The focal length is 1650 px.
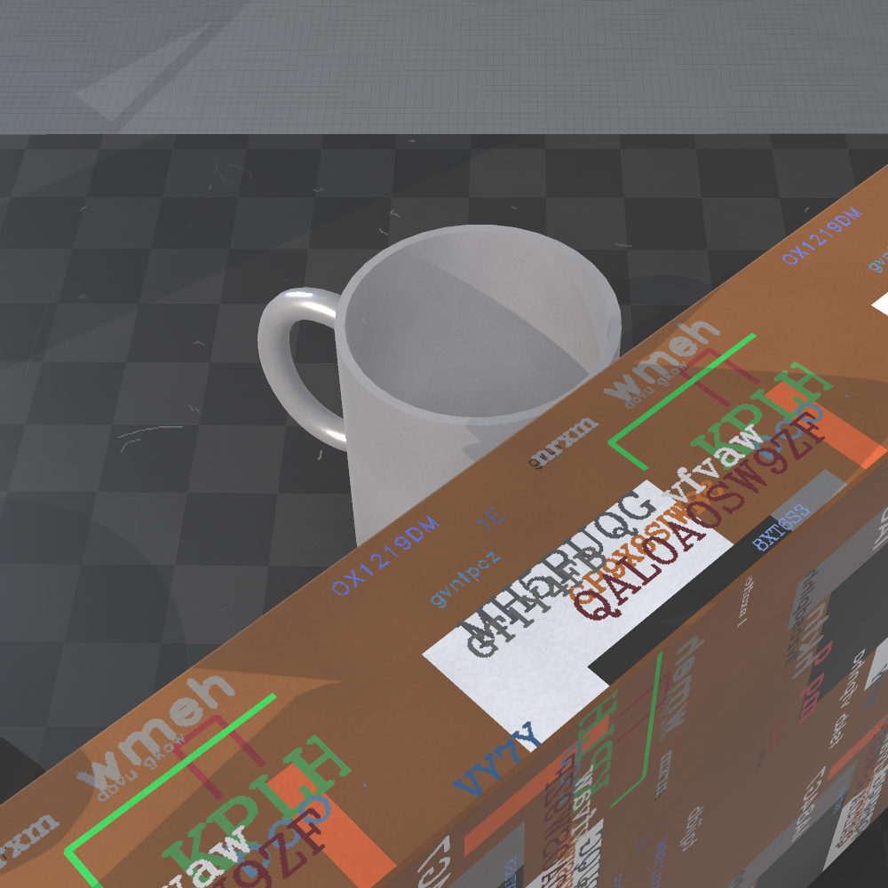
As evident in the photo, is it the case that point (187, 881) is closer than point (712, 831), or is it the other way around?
point (187, 881)

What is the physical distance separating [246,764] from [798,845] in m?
0.21

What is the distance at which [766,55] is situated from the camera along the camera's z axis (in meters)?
2.17

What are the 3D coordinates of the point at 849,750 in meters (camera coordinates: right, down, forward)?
(0.099, 0.075, 0.400)

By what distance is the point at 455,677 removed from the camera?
0.877ft

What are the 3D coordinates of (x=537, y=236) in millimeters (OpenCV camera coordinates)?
(28, -62, 491)

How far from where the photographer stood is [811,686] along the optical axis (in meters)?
0.34

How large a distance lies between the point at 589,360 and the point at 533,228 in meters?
0.15

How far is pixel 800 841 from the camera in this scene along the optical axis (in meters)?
0.42

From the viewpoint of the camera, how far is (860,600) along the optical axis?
33.6cm

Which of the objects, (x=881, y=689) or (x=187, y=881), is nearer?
(x=187, y=881)

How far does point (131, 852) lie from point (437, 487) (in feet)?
0.74

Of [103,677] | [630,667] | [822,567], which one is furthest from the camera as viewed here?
[103,677]

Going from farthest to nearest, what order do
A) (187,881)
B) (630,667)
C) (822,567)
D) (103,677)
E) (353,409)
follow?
(103,677) > (353,409) > (822,567) > (630,667) > (187,881)

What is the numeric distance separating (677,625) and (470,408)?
0.930ft

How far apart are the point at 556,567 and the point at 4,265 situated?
1.337 feet

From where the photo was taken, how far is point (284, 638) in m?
0.27

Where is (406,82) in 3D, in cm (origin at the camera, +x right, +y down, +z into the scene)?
(-4.9, -47.2, 214.7)

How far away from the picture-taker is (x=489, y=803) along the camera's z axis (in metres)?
0.26

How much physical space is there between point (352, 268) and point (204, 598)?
159 mm

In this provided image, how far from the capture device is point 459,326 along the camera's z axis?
523 mm

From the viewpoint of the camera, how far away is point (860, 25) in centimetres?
220.6

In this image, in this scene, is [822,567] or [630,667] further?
[822,567]
